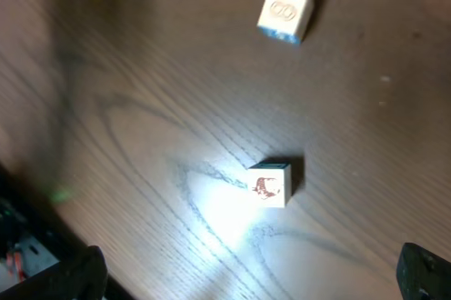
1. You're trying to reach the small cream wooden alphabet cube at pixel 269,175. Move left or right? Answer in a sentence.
Relative to the gripper, the small cream wooden alphabet cube at pixel 269,175 is on the right.
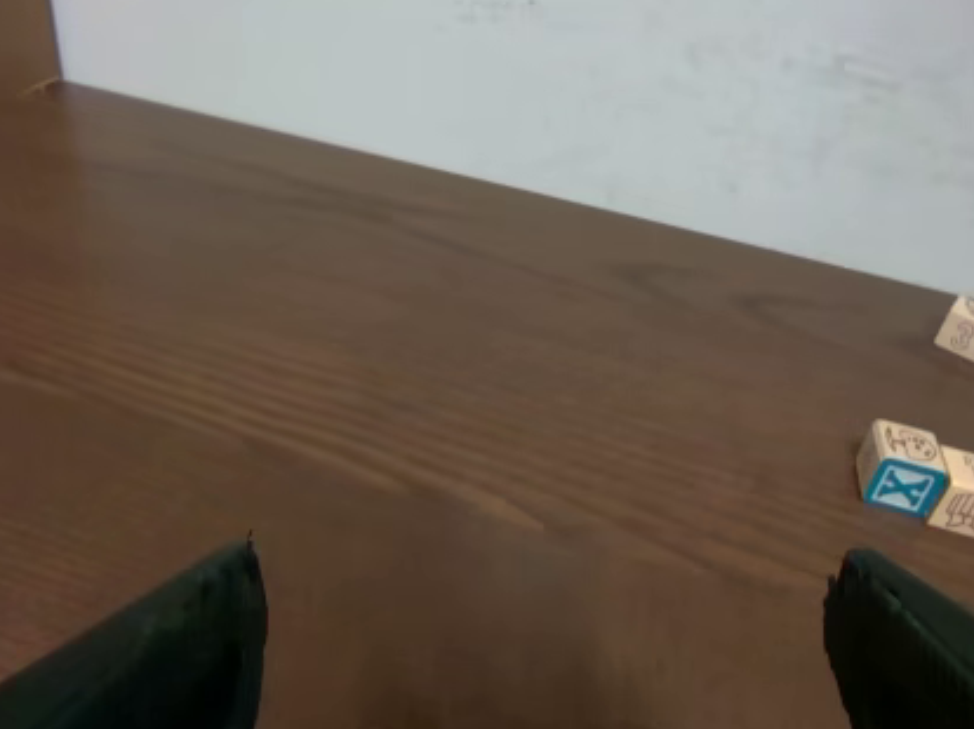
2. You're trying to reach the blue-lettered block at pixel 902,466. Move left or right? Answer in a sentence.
Relative to the gripper, the blue-lettered block at pixel 902,466 is on the right.
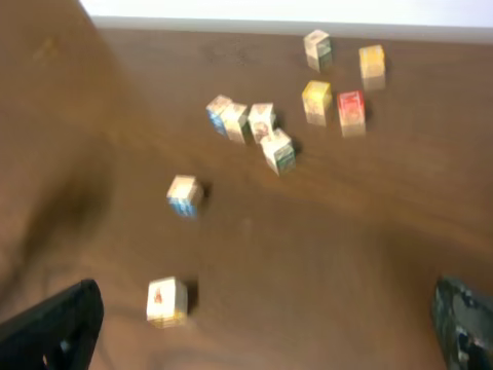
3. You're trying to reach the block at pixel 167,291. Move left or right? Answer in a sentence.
Relative to the gripper, the block at pixel 167,291 is on the left.
